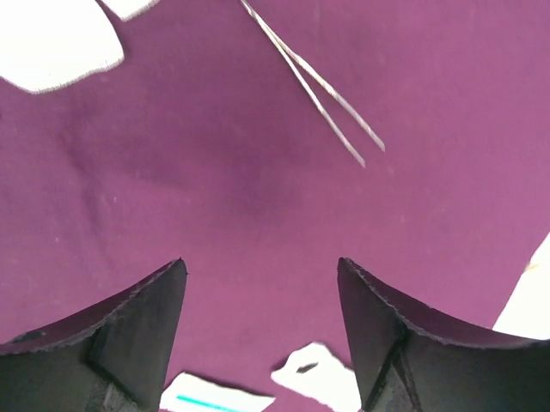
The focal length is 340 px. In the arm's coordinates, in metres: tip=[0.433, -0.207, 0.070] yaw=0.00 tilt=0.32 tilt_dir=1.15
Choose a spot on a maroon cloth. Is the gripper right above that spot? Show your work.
Maroon cloth: pixel (193, 152)
Where the gripper would land: (252, 205)
Offset right in the image ≈ -0.030 m
Offset up in the image ≈ 0.033 m
Image right, in the arm's axes = (cos(yaw), sin(yaw)) = (cos(0.00), sin(0.00)) = (1.000, 0.000)
Image up, in the arm's axes = (-sin(yaw), cos(yaw)) = (0.000, 1.000)
Move = offset right × image right + offset up × image up = -0.030 × (1.000, 0.000) + 0.033 × (0.000, 1.000) = (-0.030, 0.033) m
New position = tip + move = (0.433, -0.207) + (-0.030, 0.033) = (0.403, -0.174) m
Length of the move = √((-0.030)² + 0.033²) = 0.045 m
Lined up (within 0.02 m)? 0.045 ≥ 0.02, so no
